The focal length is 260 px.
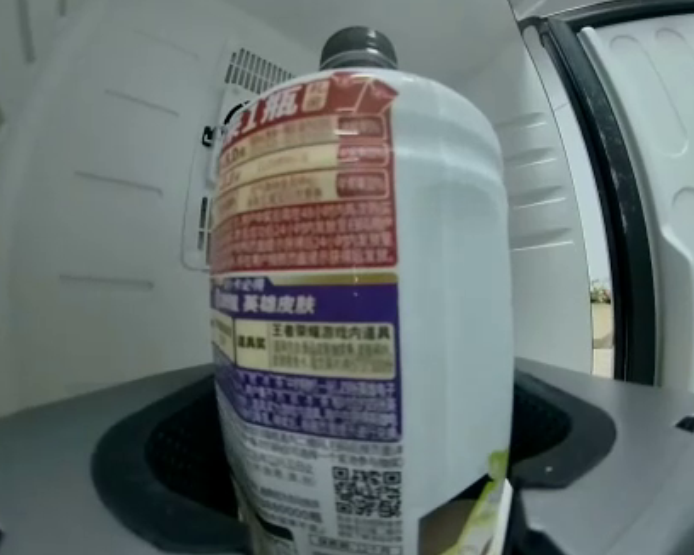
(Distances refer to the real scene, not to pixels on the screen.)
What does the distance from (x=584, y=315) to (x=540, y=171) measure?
138mm

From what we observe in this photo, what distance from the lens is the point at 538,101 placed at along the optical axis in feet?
0.564

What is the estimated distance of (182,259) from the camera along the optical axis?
15.4 cm

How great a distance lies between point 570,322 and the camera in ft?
0.581

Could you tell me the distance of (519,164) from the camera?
0.194 metres

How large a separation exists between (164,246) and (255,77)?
6.43 inches

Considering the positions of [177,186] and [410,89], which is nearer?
[410,89]

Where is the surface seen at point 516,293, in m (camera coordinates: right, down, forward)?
(0.155, 0.020, 0.208)

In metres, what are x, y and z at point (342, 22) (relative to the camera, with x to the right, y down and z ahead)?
(-0.013, -0.243, 0.177)

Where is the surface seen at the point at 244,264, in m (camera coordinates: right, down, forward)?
(-0.024, -0.003, 0.058)

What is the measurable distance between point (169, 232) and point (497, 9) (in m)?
0.343

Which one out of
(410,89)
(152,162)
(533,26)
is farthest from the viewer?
(533,26)

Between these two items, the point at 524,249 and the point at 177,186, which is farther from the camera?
the point at 524,249

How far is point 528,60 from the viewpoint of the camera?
6.69 inches

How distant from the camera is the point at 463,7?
14.5 cm

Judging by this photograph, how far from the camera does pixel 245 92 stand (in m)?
0.177

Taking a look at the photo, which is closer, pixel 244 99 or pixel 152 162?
pixel 152 162

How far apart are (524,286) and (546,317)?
1.37 inches

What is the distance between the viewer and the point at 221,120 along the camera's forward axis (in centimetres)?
16.5

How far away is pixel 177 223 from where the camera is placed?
5.93 inches

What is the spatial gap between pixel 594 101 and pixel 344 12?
9.97 inches

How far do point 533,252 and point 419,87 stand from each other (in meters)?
0.213

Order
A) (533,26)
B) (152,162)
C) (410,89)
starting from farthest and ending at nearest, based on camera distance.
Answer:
1. (533,26)
2. (152,162)
3. (410,89)
